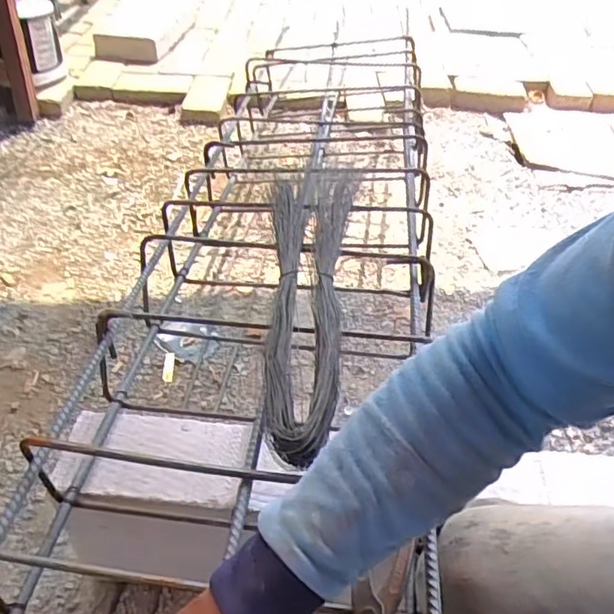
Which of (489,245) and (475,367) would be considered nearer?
(475,367)

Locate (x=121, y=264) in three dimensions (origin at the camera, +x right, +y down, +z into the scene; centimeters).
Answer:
(-37.1, -8.5, 119.7)

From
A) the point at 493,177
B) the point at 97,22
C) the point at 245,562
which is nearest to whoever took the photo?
the point at 245,562

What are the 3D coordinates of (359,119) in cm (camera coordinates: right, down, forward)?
(12.9, -46.2, 147.2)

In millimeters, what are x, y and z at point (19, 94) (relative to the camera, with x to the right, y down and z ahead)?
(-779, -574, 1613)

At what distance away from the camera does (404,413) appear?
33.7cm

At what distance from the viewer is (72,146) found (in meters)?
1.54

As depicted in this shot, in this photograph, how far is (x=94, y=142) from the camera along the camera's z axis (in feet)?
5.15

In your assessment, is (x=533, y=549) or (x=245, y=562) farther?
(x=533, y=549)

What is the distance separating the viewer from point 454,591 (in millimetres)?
471

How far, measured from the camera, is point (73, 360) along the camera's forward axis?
3.290 feet

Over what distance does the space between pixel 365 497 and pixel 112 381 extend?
0.73 m

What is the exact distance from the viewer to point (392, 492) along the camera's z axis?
0.33m

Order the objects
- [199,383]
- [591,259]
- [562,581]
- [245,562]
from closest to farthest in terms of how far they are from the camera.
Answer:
[591,259] < [245,562] < [562,581] < [199,383]

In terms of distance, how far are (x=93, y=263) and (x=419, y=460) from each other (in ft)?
3.35

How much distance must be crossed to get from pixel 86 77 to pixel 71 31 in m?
0.47

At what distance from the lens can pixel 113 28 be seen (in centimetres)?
231.1

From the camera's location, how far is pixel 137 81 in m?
1.84

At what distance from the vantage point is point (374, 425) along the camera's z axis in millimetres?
342

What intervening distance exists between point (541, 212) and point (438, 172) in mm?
276

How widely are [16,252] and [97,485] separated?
2.551 ft

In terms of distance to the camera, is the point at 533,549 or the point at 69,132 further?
the point at 69,132

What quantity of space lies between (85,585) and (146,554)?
129 mm
